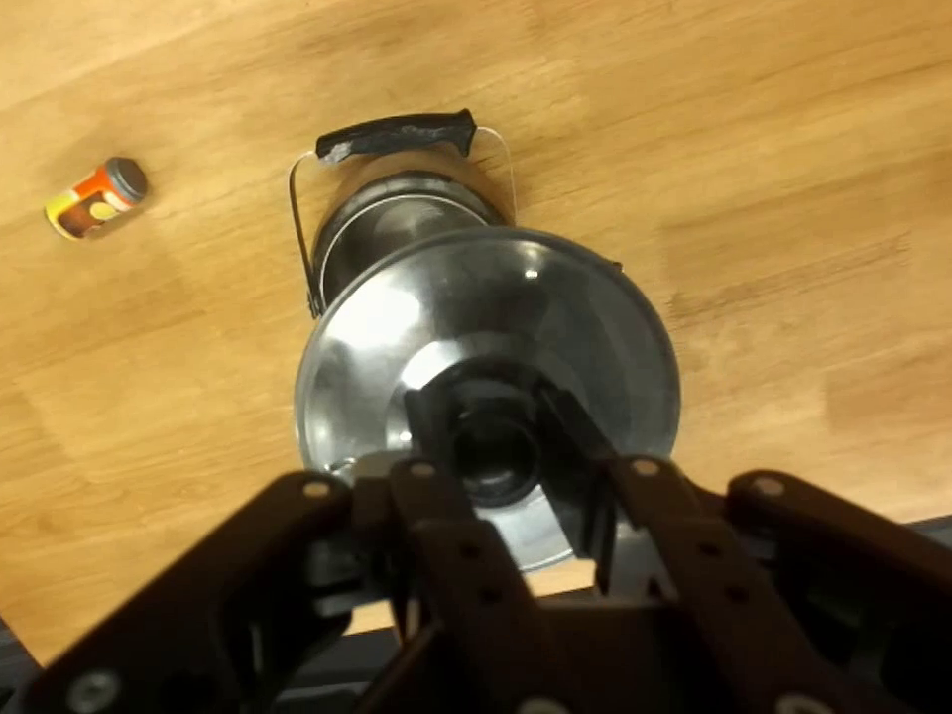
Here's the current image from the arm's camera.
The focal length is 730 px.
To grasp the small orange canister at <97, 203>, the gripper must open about 1.0 in.
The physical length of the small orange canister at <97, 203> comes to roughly 2.4 in.
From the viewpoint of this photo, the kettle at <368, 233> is 14.0 in away.
